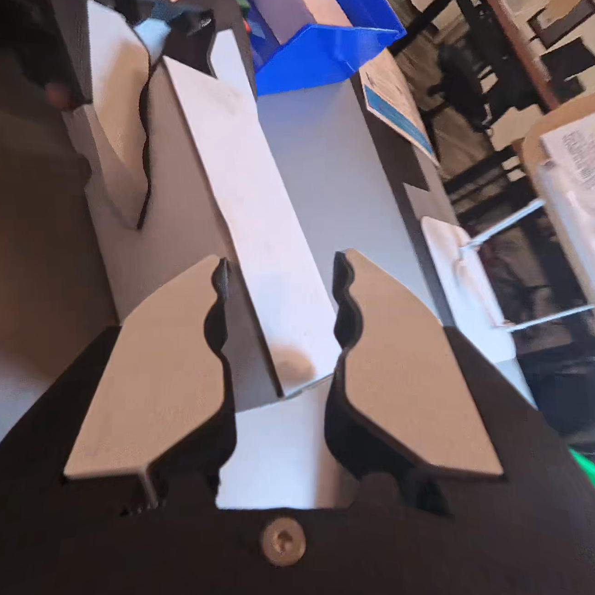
Q: Find the distance between pixel column 202, row 2 and pixel column 543, row 340. Give it in mm.
A: About 3375 millimeters.
Q: how far away is pixel column 202, row 2 from the camera in this shot
Give it in mm.
A: About 177 millimeters.
Q: Compare pixel column 392, row 303 with pixel column 24, row 402: which one is closer to the camera?
A: Pixel column 392, row 303.
